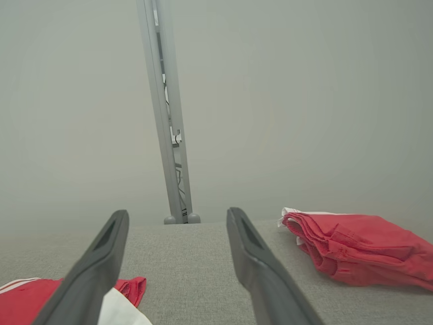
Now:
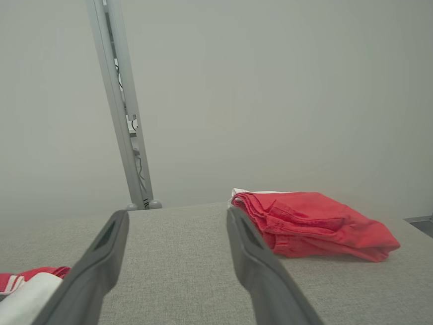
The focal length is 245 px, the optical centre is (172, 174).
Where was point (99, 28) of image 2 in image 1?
[149, 46]
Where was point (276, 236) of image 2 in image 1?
[338, 263]
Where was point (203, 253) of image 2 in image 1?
hidden
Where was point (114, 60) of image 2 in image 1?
[162, 75]
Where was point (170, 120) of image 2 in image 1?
[213, 134]
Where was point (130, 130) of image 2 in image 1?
[173, 141]
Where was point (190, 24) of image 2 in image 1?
[238, 40]
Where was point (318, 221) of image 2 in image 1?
[385, 249]
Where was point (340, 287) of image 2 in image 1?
[409, 322]
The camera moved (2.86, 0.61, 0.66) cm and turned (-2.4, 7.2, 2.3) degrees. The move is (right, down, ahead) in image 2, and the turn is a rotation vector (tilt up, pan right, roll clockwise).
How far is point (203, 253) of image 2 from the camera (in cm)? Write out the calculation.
Same point in image 1: hidden, so can't triangulate
Depth by eye: about 30.6 cm
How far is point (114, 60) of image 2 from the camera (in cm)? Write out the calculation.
Same point in image 1: (162, 75)
Lens distortion: small
Without the rotation = (162, 75) rotated by (2.4, -7.2, -2.3) degrees = (126, 62)
Disparity in x = 126 - 114 = 12 px
Pixels from centre = 126 - 172 = -46 px
Depth = (focal length * move right - pixels from centre * move ahead) / disparity = (245 * 2.86 - (-46) * 0.66) / 12 = (700.7 - (-30.36)) / 12 = 731.06 / 12 = 60.9 cm
